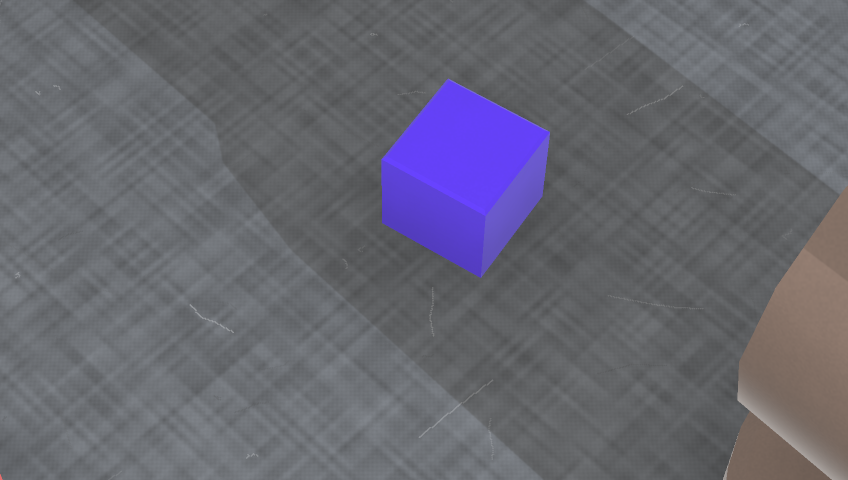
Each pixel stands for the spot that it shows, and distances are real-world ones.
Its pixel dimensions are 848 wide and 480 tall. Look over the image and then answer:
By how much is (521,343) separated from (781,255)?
78 mm

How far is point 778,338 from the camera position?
0.358 metres

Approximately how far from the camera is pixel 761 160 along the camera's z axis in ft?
1.736

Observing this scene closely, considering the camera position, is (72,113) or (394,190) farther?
(72,113)

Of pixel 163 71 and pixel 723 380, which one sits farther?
pixel 163 71

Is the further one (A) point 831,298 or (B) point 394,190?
(B) point 394,190

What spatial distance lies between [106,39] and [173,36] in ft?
0.065

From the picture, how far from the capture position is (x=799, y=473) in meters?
0.437

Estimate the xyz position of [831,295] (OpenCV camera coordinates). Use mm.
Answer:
(76, 10, 347)

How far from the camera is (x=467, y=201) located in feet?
1.579

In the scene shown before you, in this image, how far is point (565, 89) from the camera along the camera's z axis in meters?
0.542

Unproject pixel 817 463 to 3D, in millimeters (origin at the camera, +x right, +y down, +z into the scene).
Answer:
(80, 46, 380)

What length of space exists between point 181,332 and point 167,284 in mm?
16

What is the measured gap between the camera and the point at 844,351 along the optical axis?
0.347 metres

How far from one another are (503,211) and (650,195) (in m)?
0.052

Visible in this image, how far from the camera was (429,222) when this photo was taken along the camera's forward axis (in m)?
0.499

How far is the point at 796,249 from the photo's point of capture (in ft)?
1.683
